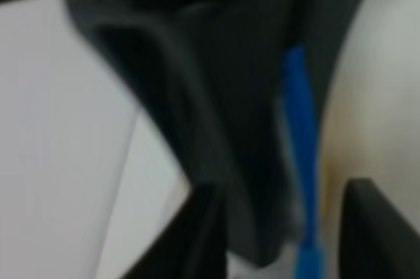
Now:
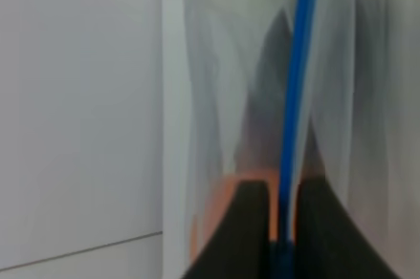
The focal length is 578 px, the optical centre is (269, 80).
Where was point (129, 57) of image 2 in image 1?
[78, 227]
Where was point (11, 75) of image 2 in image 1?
out of view
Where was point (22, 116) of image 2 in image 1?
out of view
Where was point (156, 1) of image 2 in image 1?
[117, 178]
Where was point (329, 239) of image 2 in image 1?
on the gripper
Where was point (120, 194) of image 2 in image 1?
out of view
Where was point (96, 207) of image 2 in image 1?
out of view
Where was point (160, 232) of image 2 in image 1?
out of view
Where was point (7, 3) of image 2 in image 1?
out of view
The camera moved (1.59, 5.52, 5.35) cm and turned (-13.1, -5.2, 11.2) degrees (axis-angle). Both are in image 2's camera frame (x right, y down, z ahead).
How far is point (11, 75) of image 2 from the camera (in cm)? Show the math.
In image 1: out of view, so can't triangulate
Estimated depth ≈ 45.8 cm
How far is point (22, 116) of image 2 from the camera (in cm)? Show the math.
In image 1: out of view, so can't triangulate
Estimated depth ≈ 47.1 cm
